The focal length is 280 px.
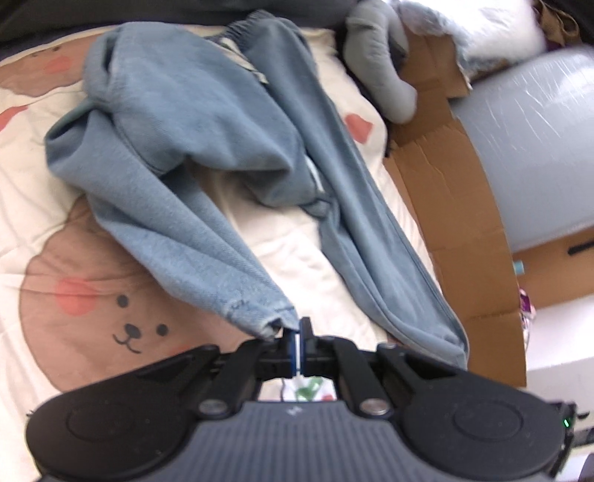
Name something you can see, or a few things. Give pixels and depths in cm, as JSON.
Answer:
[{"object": "cream bedspread", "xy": [304, 245], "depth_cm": 35.9}, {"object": "grey neck pillow", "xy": [382, 74], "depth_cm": 37.9}]

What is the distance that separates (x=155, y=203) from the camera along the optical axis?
0.15 m

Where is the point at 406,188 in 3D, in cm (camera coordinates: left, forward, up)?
(-28.9, 65.2, 18.2)

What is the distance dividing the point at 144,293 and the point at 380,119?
1.464ft

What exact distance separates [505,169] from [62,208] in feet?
2.62

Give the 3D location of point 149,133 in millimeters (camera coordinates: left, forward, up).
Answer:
(98, 155, 85)

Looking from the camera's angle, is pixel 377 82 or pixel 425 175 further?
pixel 425 175

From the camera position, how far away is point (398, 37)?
42.5cm

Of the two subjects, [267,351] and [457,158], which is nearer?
[267,351]

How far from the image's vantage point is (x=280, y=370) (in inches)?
3.61

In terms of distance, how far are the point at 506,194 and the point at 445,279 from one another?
28.5 centimetres

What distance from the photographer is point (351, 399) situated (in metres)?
0.06

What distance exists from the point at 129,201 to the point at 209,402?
0.14 metres

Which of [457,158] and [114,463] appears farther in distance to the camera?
[457,158]

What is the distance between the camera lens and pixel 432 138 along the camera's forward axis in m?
0.56

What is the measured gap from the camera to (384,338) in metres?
0.44

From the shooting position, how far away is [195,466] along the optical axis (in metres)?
0.04

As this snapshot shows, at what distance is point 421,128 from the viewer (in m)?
0.56
